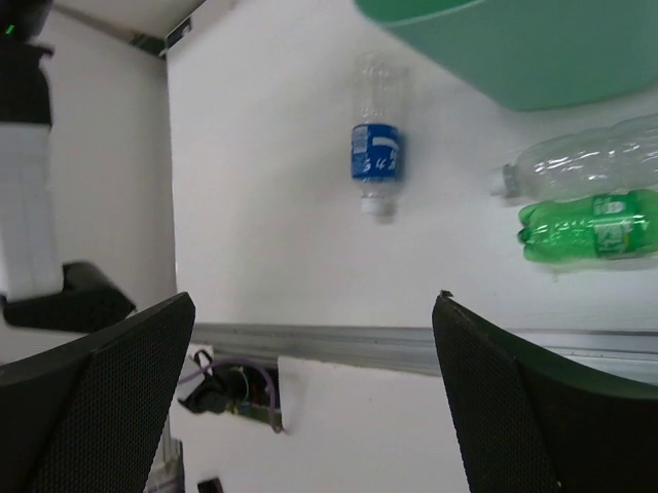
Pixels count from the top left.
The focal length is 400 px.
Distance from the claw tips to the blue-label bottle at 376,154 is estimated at 0.397 metres.
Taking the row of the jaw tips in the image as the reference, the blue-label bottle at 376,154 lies above it.
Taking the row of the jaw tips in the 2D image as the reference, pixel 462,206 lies above it.
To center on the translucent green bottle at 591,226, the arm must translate right.
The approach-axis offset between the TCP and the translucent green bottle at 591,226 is 0.163 metres.
